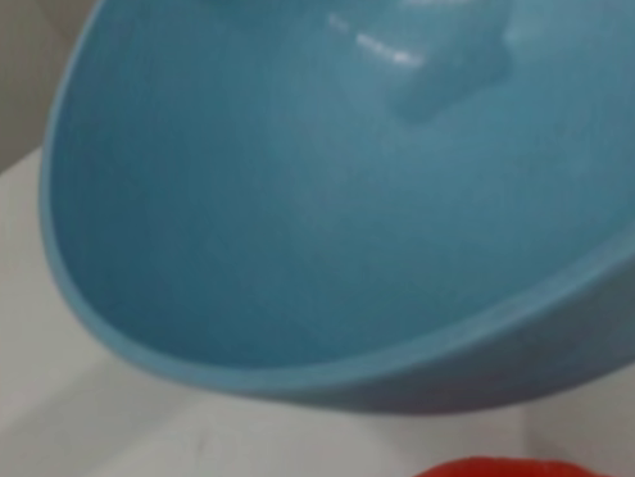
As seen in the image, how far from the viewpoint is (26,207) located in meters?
0.554

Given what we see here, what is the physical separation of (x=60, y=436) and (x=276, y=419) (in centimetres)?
11.6

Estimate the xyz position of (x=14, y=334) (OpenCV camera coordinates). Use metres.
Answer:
(-0.172, 0.055, 0.449)

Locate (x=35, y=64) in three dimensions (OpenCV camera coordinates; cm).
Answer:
(-45.9, -28.3, 129.9)

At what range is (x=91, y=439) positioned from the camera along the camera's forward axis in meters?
0.365

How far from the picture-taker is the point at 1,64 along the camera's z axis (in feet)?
4.190

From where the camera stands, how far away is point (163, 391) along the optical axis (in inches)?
14.47

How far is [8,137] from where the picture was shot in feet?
4.423

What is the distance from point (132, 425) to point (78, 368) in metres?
0.061

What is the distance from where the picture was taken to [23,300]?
1.548ft

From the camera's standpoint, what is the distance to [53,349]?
0.425 meters

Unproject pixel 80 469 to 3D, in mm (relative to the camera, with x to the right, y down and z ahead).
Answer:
(-107, 105, 354)

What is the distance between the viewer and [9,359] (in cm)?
43.4

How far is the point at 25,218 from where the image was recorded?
1.787 ft
